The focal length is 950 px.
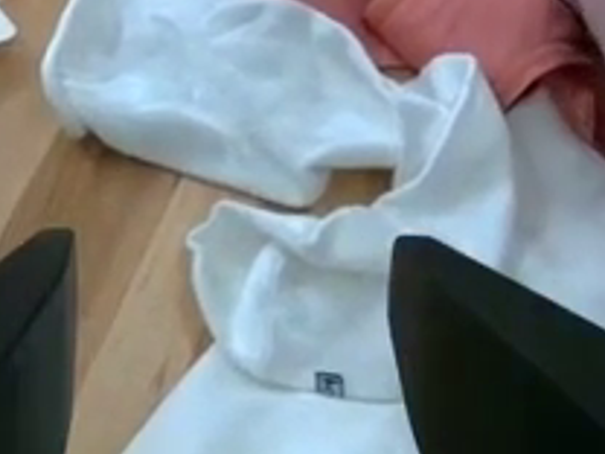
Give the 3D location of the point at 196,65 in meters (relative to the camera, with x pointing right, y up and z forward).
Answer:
(-0.038, 0.058, 0.331)

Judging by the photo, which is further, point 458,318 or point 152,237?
point 152,237

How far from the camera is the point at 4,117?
0.31 meters

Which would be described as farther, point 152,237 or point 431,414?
point 152,237

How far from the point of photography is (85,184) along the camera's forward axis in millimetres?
311

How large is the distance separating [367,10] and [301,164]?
83 millimetres

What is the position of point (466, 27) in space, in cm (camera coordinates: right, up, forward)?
(6.2, 7.7, 37.1)

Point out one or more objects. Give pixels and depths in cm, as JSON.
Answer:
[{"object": "white garment", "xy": [373, 379], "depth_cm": 29.7}]

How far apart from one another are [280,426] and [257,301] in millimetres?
39

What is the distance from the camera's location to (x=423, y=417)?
0.326 feet

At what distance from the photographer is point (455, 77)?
35.2 centimetres

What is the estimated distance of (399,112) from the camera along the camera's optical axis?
336 mm

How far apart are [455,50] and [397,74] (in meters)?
0.02

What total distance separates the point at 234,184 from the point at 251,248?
1.23 inches

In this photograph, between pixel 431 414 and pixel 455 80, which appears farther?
pixel 455 80

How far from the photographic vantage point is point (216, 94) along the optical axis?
1.073 feet

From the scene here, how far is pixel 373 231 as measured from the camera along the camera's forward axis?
316 mm

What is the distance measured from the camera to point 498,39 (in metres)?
0.37
